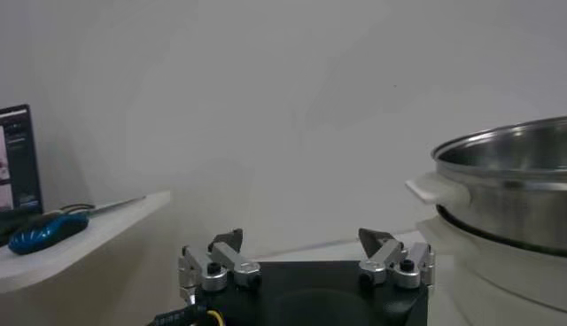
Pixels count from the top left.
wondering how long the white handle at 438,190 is The actual length of the white handle at 438,190 is close to 7.2 cm.
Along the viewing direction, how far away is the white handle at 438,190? In this image, the depth of the white handle at 438,190 is roughly 31.3 cm.
